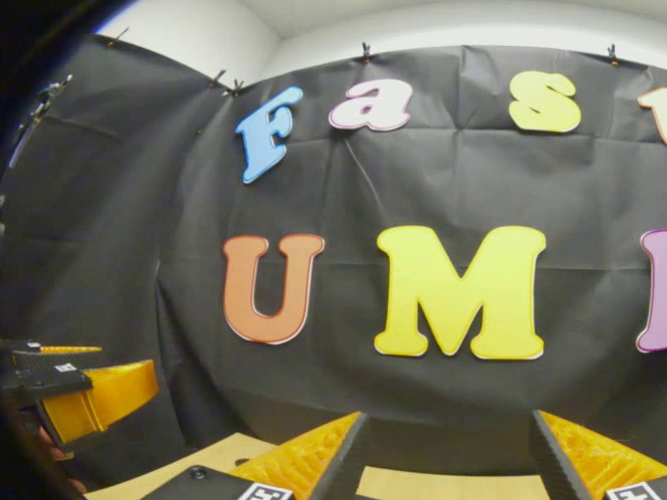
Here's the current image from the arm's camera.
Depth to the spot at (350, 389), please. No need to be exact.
Roughly 0.65 m from the viewpoint.
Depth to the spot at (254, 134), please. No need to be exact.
Roughly 0.89 m from the viewpoint.
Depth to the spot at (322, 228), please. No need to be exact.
Roughly 0.78 m from the viewpoint.
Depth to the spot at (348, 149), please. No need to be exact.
Roughly 0.82 m from the viewpoint.
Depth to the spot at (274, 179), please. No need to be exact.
Roughly 0.86 m from the viewpoint.
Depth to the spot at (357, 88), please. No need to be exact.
Roughly 0.89 m from the viewpoint.
